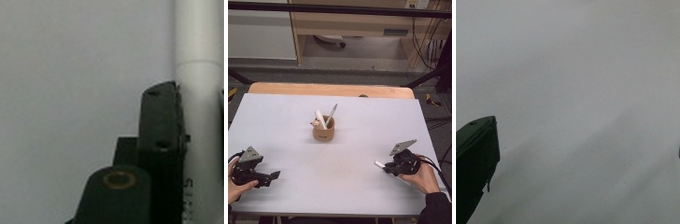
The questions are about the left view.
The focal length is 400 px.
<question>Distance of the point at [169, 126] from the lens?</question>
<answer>7.7cm.</answer>
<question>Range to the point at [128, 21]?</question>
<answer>12.0cm, roughly.</answer>
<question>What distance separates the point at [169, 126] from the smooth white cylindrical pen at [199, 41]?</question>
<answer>My estimate is 2.3cm.</answer>
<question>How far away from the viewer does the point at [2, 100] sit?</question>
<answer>Estimated at 12.3cm.</answer>
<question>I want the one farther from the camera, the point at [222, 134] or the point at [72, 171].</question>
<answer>The more distant is the point at [72, 171].</answer>
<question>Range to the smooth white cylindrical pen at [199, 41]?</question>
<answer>Roughly 8.7cm.</answer>
